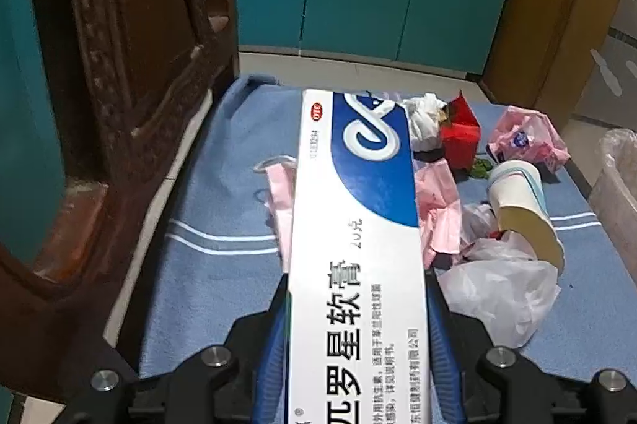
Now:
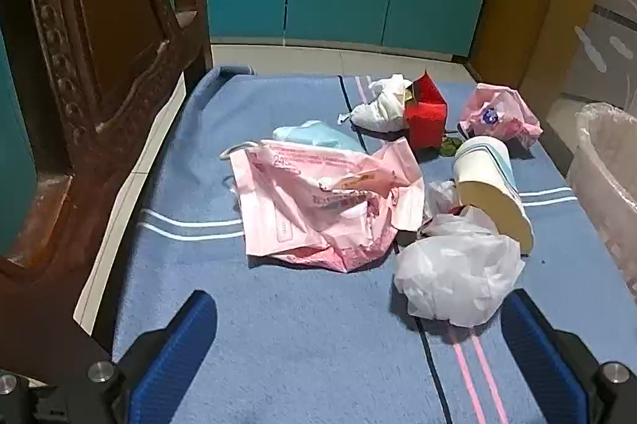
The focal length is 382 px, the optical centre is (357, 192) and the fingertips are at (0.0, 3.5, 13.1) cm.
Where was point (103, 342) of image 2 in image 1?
[128, 358]
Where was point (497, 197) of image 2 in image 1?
[535, 222]
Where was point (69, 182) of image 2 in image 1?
[104, 190]
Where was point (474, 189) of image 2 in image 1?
[514, 214]
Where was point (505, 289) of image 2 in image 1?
[543, 314]
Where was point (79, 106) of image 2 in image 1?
[115, 108]
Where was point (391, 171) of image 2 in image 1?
[432, 192]
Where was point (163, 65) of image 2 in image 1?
[197, 71]
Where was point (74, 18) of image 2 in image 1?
[114, 14]
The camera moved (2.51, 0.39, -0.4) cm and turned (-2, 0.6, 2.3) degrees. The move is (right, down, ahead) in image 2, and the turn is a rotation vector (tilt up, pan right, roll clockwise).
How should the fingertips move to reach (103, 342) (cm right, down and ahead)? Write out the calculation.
Match in image 1: (128, 358)
Lens distortion: too large to triangulate
Depth ~ 17.8 cm
Right of the camera ~ -15.2 cm
Down from the camera ~ 9.0 cm
From the fingertips = (right, down, depth) - fingertips = (-15.2, 9.0, 17.8) - (0.0, 3.5, 13.1) = (-15.2, 5.5, 4.7) cm
Is that point where the fingertips would close? no
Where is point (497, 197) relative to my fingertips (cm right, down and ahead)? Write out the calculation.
Match in image 1: (535, 222)
Lens distortion: too large to triangulate
Depth ~ 24.4 cm
Right of the camera ~ 9.4 cm
Down from the camera ~ 0.3 cm
From the fingertips = (right, down, depth) - fingertips = (9.4, 0.3, 24.4) - (0.0, 3.5, 13.1) = (9.4, -3.2, 11.3) cm
Is that point where the fingertips would close? no
